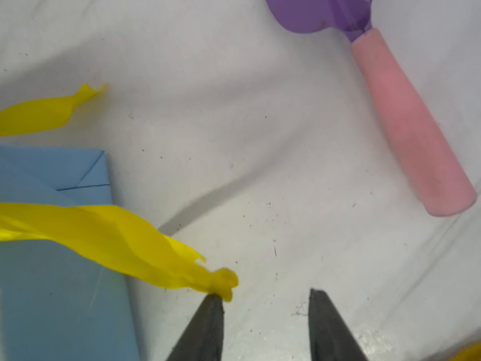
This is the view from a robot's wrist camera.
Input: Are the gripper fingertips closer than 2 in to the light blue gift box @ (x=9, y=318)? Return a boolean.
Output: false
